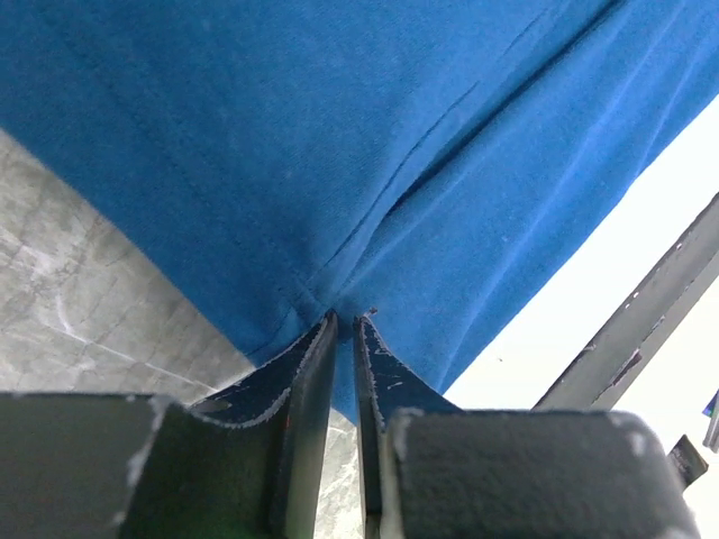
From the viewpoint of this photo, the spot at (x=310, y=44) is 10.8 cm away.
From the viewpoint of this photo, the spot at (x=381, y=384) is 8.7 cm away.
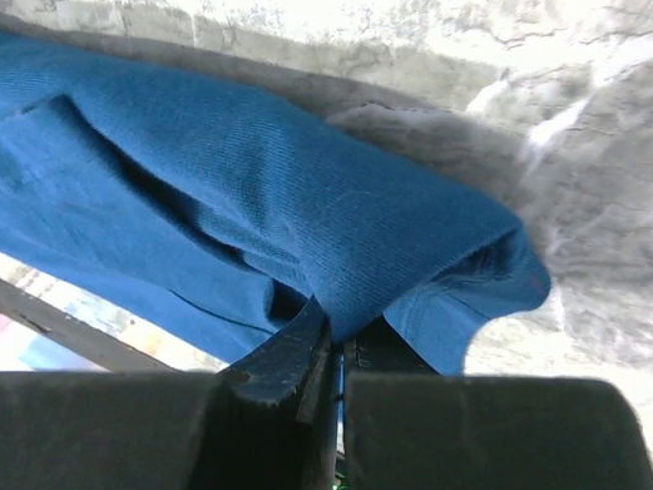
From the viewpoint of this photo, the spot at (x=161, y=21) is 13.8 cm away.
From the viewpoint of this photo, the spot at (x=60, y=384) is 3.6 cm away.
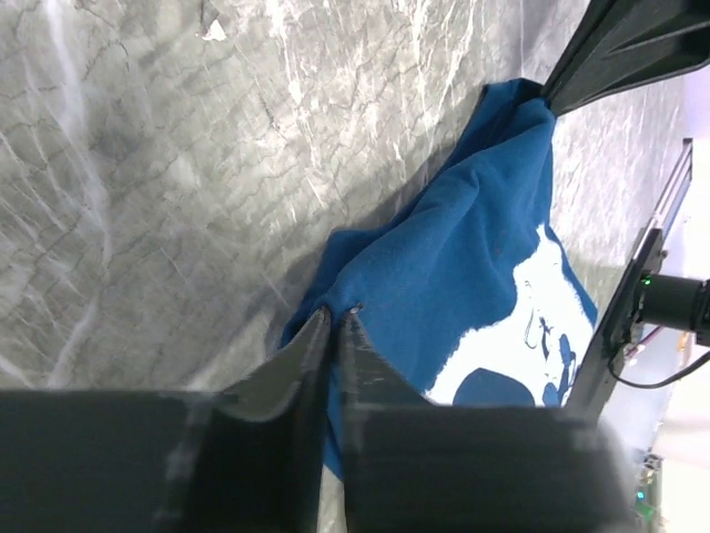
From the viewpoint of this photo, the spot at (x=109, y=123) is 12.3 cm away.
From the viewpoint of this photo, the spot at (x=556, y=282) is 29.2 cm away.
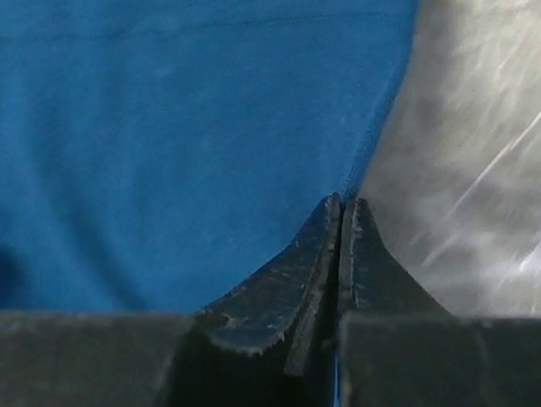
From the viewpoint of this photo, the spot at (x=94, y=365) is 3.5 cm away.
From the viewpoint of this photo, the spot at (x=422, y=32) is 14.7 cm away.
